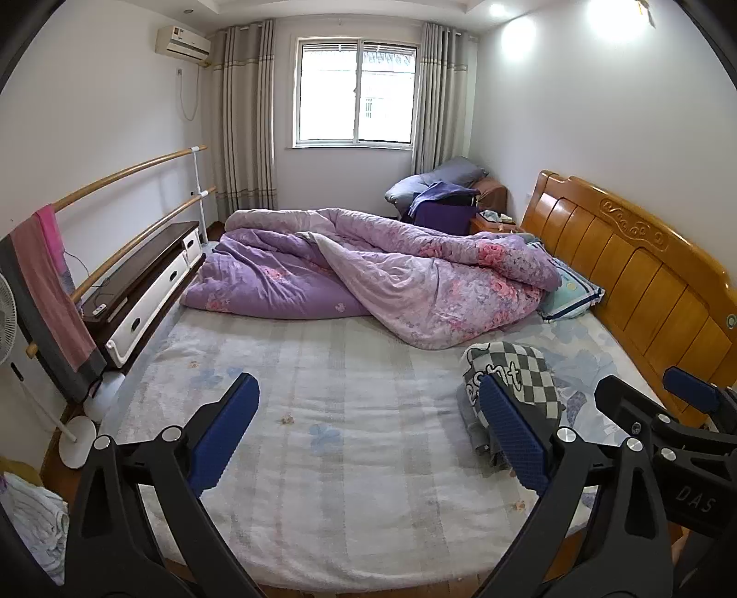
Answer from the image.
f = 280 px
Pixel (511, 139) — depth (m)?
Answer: 2.013 m.
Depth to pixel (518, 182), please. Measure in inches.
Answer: 79.6 in.
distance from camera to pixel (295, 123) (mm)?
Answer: 2724 mm.
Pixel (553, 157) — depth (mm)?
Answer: 1513 mm.
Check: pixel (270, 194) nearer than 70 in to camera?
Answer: No.
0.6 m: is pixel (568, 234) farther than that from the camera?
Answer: Yes.
